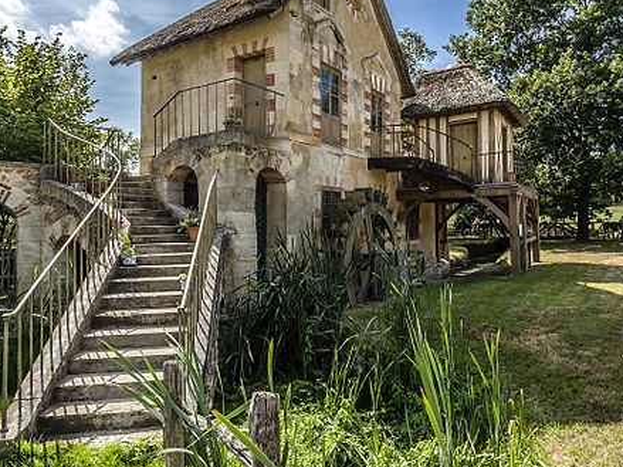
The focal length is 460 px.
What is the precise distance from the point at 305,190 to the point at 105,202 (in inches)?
154

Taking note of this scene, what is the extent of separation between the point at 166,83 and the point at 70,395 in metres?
8.29

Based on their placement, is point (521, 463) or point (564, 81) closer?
point (521, 463)

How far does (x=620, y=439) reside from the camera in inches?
157

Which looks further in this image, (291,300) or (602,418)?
(291,300)

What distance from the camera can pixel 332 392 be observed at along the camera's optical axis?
4.62 meters

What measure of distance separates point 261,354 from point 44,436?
2.31m

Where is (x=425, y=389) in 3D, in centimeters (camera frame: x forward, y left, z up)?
(238, -58, -79)

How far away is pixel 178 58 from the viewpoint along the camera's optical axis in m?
10.9

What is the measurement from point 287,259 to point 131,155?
23.4 metres

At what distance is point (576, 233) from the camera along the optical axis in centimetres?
2446

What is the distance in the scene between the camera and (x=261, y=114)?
32.4 ft

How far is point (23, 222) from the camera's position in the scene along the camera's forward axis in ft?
28.2

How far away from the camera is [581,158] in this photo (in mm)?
20087

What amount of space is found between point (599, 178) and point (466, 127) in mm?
9166

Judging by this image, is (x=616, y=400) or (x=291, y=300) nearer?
(x=616, y=400)

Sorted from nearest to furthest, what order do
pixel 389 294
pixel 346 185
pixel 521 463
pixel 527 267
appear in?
pixel 521 463
pixel 389 294
pixel 346 185
pixel 527 267

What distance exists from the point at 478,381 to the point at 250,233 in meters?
4.76

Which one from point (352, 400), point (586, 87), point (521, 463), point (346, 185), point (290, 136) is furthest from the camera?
point (586, 87)

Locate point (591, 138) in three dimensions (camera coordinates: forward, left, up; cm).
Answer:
(1989, -1261, 430)

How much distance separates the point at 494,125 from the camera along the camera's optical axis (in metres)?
14.2

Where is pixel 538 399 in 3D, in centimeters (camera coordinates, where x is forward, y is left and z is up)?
(485, -240, -174)

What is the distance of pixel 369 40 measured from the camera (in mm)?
12327
